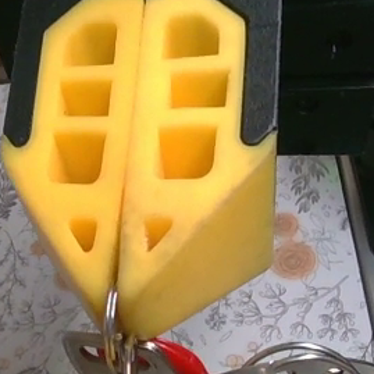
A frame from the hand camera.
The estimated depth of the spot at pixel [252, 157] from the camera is 91 mm.
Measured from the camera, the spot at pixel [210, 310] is 461 mm away.
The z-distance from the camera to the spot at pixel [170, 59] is 104 mm.
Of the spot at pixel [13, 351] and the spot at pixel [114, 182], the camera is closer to the spot at pixel [114, 182].
